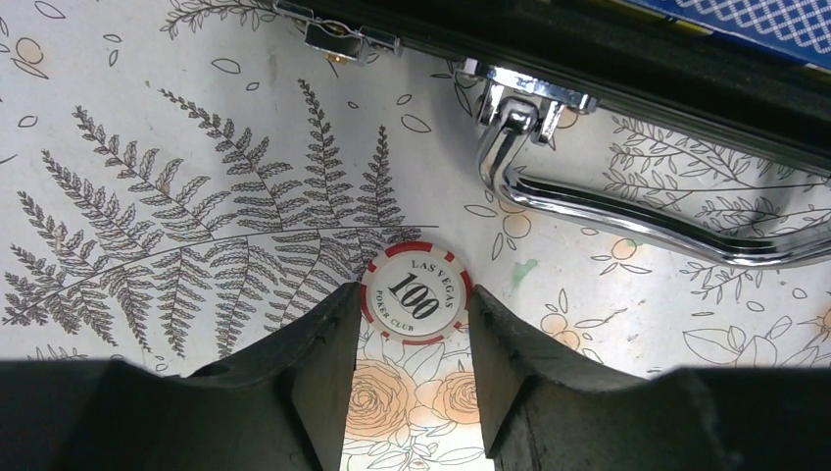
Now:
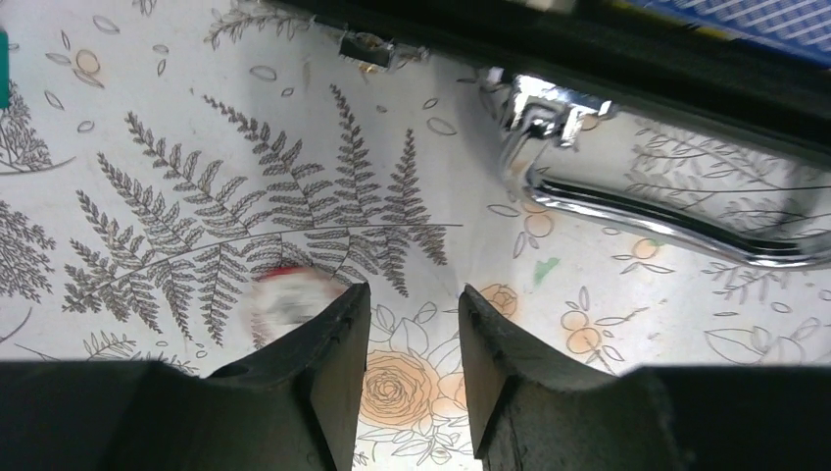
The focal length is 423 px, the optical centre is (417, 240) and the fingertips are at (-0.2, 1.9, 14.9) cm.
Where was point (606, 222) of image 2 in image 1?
[584, 221]
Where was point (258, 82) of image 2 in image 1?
[220, 76]
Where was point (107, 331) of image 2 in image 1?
[55, 344]
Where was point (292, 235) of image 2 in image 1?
[259, 238]
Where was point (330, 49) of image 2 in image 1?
[297, 39]
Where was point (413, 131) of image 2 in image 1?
[385, 129]
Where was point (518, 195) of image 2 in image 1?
[496, 195]
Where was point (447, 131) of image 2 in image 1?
[421, 129]
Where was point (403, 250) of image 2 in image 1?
[377, 253]
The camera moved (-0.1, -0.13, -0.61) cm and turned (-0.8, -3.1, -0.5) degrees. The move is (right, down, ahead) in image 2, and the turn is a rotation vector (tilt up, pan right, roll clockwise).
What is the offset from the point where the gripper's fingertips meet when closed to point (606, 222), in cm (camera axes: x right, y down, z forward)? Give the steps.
In image 1: (584, 221)
Lens distortion: small
Corrected for the turn = (584, 221) rotated by (0.8, 3.1, 0.5) degrees = (611, 216)
Disparity in y = 216 - 222 = -6 px, too small to triangulate
Estimated depth ≈ 14.0 cm
Right of the camera = (x - centre x) · depth / focal length = (606 - 417) · 14.0 / 423 = 6.3 cm
Down from the camera = (y - centre y) · depth / focal length = (222 - 240) · 14.0 / 423 = -0.6 cm
Offset = (right, down, depth) - fingertips = (6.3, -0.6, 14.0) - (-0.2, 1.9, 14.9) = (6.5, -2.5, -0.9) cm
Would closing now pinch that exact spot? no
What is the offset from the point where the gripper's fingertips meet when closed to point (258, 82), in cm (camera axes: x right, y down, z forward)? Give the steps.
In image 1: (220, 76)
Lens distortion: small
Corrected for the turn = (220, 76) rotated by (0.8, 3.1, 0.5) degrees = (248, 71)
Disparity in y = 71 - 82 = -11 px
Pixels from centre = 71 - 240 = -169 px
Depth = (focal length · move down - pixels from centre · move ahead) / disparity = (423 · (-0.13) - (-169) · (-0.61)) / (-11) = (-54.99 - 103.09) / (-11) = -158.08 / (-11) = 14.4 cm
Right of the camera = (x - centre x) · depth / focal length = (258 - 417) · 14.4 / 423 = -5.4 cm
Down from the camera = (y - centre y) · depth / focal length = (82 - 240) · 14.4 / 423 = -5.4 cm
Offset = (right, down, depth) - fingertips = (-5.4, -5.4, 14.4) - (-0.2, 1.9, 14.9) = (-5.2, -7.3, -0.5) cm
Would closing now pinch that exact spot? no
